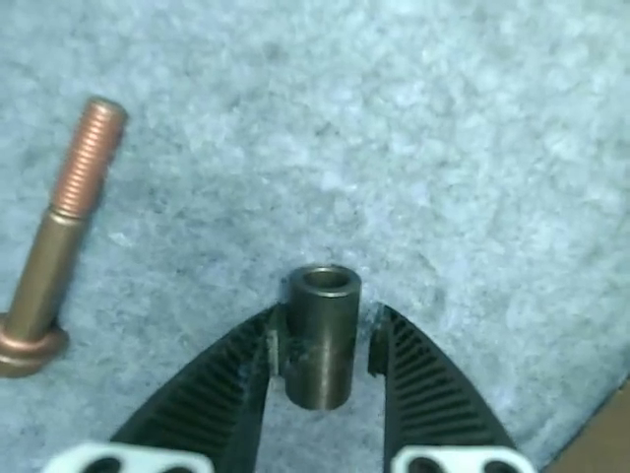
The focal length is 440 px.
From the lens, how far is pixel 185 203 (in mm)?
112

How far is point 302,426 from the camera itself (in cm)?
13.5

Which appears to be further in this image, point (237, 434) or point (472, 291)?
point (472, 291)

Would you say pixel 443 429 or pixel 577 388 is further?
pixel 577 388

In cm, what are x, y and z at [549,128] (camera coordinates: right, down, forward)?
(5.3, -2.6, 10.5)

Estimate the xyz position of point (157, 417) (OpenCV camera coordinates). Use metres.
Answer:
(-0.030, 0.032, 0.080)

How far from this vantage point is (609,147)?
0.349 feet

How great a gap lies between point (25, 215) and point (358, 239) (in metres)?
0.09

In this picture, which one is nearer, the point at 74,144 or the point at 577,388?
the point at 74,144

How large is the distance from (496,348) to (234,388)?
7.4cm

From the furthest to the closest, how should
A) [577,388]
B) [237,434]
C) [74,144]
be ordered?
[577,388]
[74,144]
[237,434]

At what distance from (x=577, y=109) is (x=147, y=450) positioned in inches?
4.44

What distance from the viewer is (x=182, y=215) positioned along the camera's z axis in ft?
0.37

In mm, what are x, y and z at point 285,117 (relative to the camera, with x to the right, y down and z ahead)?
(-10, -28, 105)

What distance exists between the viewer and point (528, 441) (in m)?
0.14

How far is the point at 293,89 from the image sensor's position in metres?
0.10

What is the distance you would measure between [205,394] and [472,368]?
0.08m

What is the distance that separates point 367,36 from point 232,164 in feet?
0.14

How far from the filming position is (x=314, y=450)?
0.453ft

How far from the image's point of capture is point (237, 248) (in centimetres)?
11.6

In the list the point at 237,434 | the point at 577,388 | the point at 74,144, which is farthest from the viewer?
the point at 577,388

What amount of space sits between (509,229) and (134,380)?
0.11m

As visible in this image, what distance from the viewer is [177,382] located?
0.289 ft
